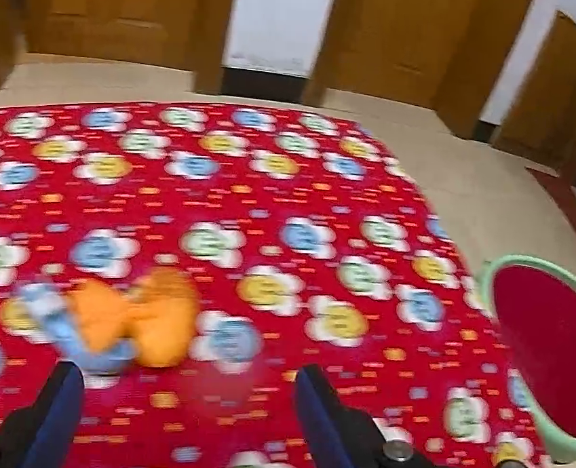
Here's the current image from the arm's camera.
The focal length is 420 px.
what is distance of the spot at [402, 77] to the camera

Approx. 197.7 cm

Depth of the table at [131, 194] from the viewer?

Approx. 28.6 cm

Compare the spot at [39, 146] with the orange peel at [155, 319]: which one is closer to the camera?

The orange peel at [155, 319]

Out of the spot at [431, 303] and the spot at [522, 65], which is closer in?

The spot at [431, 303]

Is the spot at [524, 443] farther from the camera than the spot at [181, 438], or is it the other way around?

The spot at [524, 443]

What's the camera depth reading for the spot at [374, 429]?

Approx. 8.7 cm

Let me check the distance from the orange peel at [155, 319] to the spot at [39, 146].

Approx. 20.7 cm

